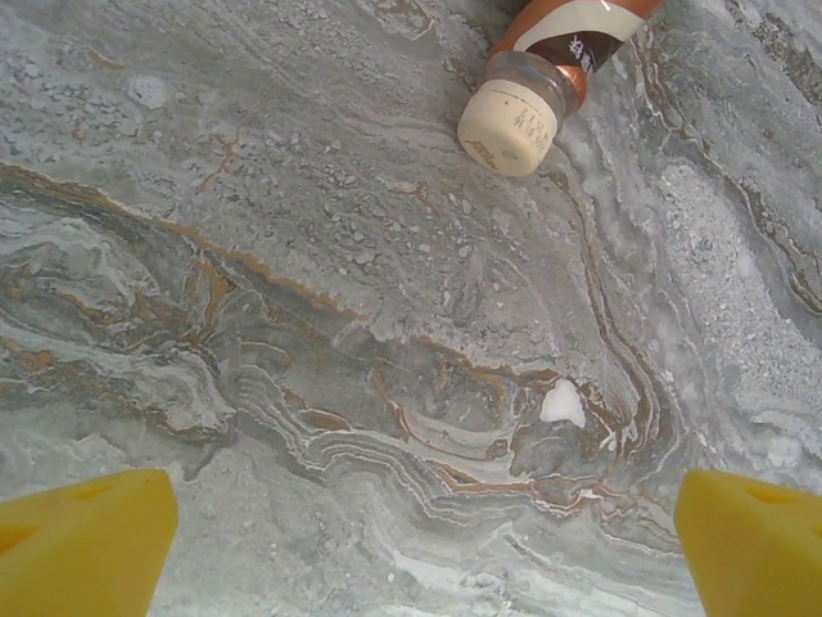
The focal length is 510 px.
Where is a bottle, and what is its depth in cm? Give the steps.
Pixel: (558, 41)
Edge pixels: (506, 33), (585, 93)
Size in pixels = √((585 - 506)² + (93 - 33)²) = 99 px
True size ≈ 3.4 cm
Depth = focal length × true size / size in pixels = 510 × 3.4 / 99 = 17.5 cm
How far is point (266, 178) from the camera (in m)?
0.162
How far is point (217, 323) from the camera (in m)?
0.153
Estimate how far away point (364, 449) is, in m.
0.167
